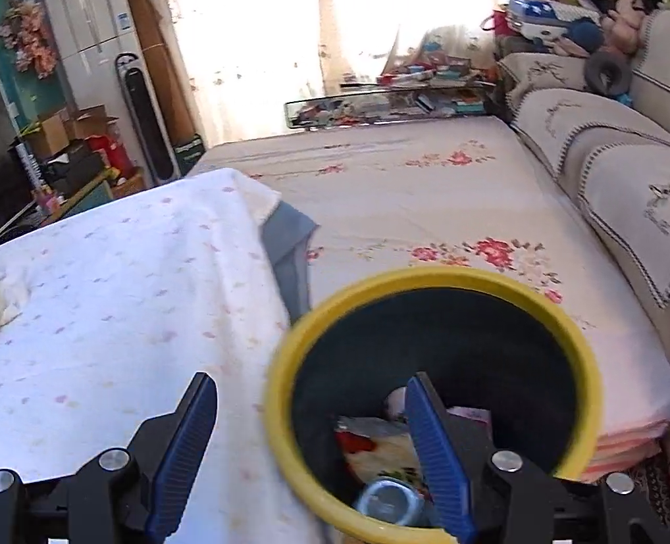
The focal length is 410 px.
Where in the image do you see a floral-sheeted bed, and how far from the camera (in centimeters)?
[412,199], 144.6 centimeters

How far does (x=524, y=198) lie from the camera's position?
134.1 centimetres

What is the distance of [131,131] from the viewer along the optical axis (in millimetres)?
2186

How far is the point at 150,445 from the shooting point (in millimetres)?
79

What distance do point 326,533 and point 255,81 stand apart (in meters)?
2.777

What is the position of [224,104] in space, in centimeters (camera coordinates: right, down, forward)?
(-76.0, -118.2, 260.4)

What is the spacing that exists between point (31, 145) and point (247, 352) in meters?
2.114

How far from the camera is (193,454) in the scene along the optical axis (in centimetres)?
8.8

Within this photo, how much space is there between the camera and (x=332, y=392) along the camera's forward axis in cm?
33.8

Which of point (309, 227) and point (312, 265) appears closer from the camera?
point (309, 227)

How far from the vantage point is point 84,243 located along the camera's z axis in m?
0.371

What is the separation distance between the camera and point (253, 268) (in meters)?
0.348

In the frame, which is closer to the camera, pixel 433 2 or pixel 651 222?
pixel 651 222

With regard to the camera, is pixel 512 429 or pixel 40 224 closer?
pixel 512 429

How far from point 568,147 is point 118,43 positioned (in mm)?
2486

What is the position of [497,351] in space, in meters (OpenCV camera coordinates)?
(0.144, 0.069, 0.334)

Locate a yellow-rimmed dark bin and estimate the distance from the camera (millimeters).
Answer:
(511, 356), 323 millimeters

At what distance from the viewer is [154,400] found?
0.696 feet

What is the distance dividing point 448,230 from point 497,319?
3.193 ft
